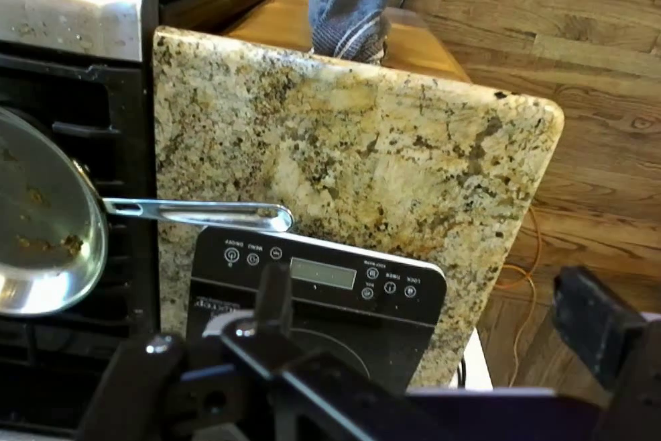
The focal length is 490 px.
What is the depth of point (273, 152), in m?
0.54
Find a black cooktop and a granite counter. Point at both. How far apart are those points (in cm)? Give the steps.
Black cooktop: pixel (318, 289), depth ≈ 57.4 cm
Granite counter: pixel (357, 135), depth ≈ 52.4 cm
Offset across the image ≈ 17.5 cm
Depth offset = 57.4 − 52.4 = 5.0 cm
Distance = √(offset across the image² + depth offset²) = √(17.5² + 5.0²) = 18.2 cm
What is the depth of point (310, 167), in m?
0.55
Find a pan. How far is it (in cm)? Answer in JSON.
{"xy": [2, 202], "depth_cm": 55.0}
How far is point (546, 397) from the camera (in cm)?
9.5
